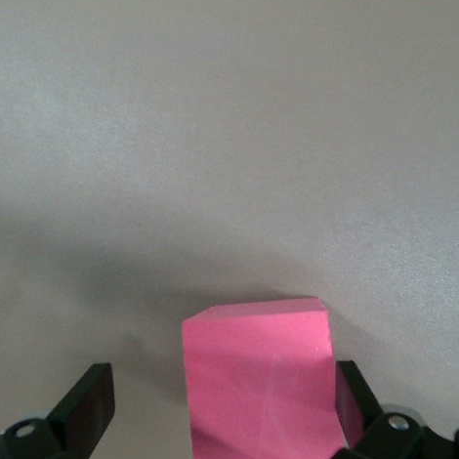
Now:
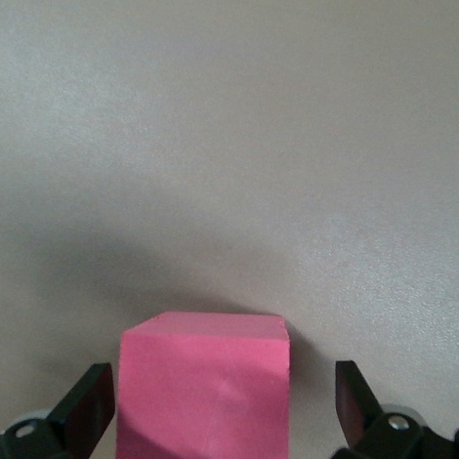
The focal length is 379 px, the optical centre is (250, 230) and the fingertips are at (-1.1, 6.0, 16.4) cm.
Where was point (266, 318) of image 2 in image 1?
[302, 301]
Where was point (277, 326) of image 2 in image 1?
[314, 304]
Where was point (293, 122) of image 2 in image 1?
[305, 122]
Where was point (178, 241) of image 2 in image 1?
[214, 242]
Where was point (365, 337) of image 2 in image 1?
[395, 309]
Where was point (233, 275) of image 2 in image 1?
[268, 267]
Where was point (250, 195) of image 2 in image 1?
[274, 193]
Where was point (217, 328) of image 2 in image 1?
[261, 310]
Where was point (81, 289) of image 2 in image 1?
[135, 294]
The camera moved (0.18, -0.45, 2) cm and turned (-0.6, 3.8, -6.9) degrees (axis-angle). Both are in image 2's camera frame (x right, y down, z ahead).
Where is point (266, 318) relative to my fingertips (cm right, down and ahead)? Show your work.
Match in image 1: (302, 301)
Lens distortion: small
Corrected for the turn = (302, 301) rotated by (0.6, -3.8, 6.9) degrees = (268, 301)
Parallax in y = 301 - 318 = -17 px
Pixels from centre = 301 - 230 = 71 px
Depth = (focal length · move down - pixels from centre · move ahead) / parallax = (379 · (-0.45) - 71 · 2) / (-17) = (-170.55 - 142) / (-17) = -312.55 / (-17) = 18.4 cm
Right of the camera = (x - centre x) · depth / focal length = (266 - 250) · 18.4 / 379 = 0.8 cm
Down from the camera = (y - centre y) · depth / focal length = (318 - 230) · 18.4 / 379 = 4.3 cm
Offset = (right, down, depth) - fingertips = (0.8, 4.3, 18.4) - (-1.1, 6.0, 16.4) = (1.9, -1.7, 2.0) cm
If I closed now, would that point be between the fingertips? no
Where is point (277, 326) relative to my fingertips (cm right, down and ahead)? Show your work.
Match in image 1: (314, 304)
Lens distortion: small
Corrected for the turn = (314, 304) rotated by (0.6, -3.8, 6.9) degrees = (279, 305)
Parallax in y = 305 - 326 = -21 px
Pixels from centre = 305 - 230 = 75 px
Depth = (focal length · move down - pixels from centre · move ahead) / parallax = (379 · (-0.45) - 75 · 2) / (-21) = (-170.55 - 150) / (-21) = -320.55 / (-21) = 15.3 cm
Right of the camera = (x - centre x) · depth / focal length = (277 - 250) · 15.3 / 379 = 1.1 cm
Down from the camera = (y - centre y) · depth / focal length = (326 - 230) · 15.3 / 379 = 3.9 cm
Offset = (right, down, depth) - fingertips = (1.1, 3.9, 15.3) - (-1.1, 6.0, 16.4) = (2.2, -2.1, -1.1) cm
If I closed now, would that point be between the fingertips? no
